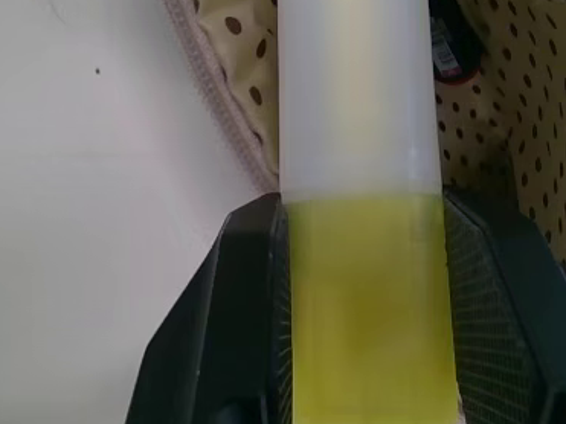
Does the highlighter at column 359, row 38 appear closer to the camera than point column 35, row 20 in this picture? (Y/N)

Y

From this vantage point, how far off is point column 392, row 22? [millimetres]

Estimated at 95 millimetres.

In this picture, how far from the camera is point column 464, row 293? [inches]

Looks like 3.3 inches.

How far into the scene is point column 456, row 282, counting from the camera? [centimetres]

Roughly 8.6 centimetres from the viewpoint.

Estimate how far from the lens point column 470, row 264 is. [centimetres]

About 8.0 centimetres.

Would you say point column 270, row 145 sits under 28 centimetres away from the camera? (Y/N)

Y

